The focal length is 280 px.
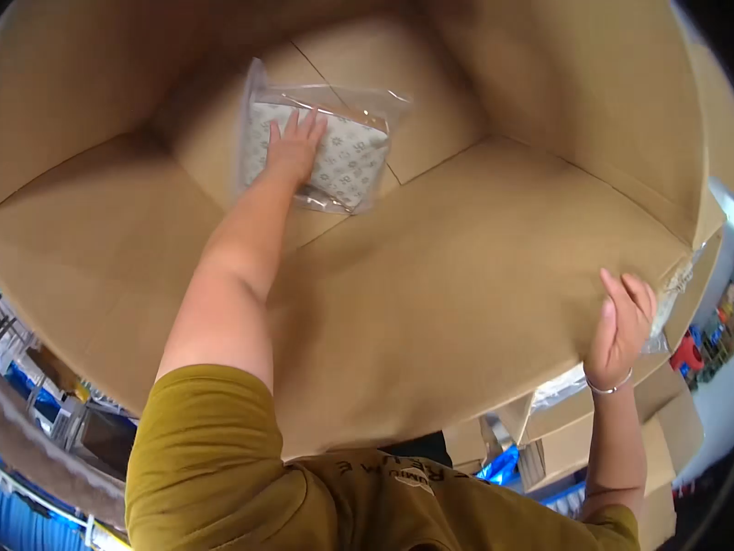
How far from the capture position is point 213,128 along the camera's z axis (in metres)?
0.599

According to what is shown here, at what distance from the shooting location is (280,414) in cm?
36.5

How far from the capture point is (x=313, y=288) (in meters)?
0.547

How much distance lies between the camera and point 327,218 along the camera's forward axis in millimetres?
722

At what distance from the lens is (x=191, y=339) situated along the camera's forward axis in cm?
17.3

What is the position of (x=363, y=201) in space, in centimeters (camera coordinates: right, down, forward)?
(-0.8, -19.3, 72.2)

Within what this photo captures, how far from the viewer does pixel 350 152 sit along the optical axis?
0.525 meters

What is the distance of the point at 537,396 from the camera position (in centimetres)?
61.0

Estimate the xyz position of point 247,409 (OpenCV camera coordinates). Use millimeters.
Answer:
(-71, 81, 146)

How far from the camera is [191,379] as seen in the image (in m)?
0.143

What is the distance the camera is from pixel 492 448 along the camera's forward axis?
4.343ft
